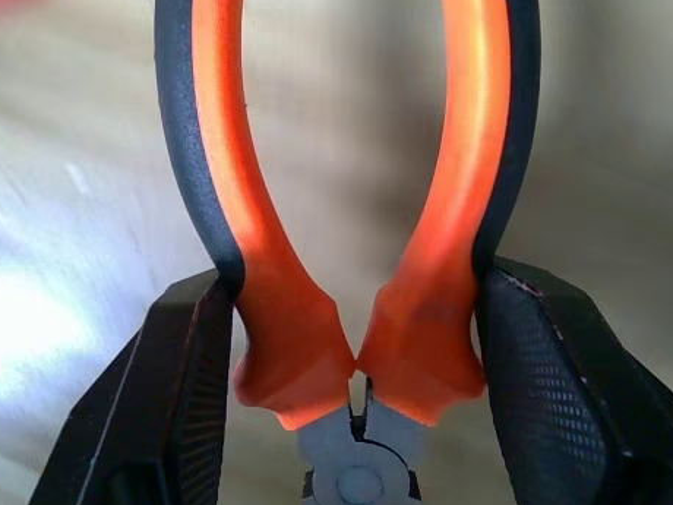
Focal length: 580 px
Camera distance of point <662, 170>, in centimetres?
12.3 centimetres.

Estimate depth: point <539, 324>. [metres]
0.076 metres.

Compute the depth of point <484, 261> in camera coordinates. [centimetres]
8.6 centimetres.

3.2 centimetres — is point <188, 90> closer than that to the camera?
No.

